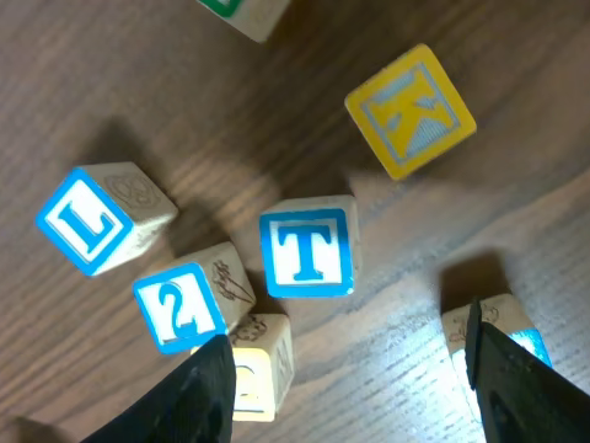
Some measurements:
from the camera's view, the yellow cube located at (406,106) is, relative to the blue-edged block located at (311,251), on the right.
the on-screen vertical direction for getting the yellow cube located at (406,106) to the blue-edged block located at (311,251) is down
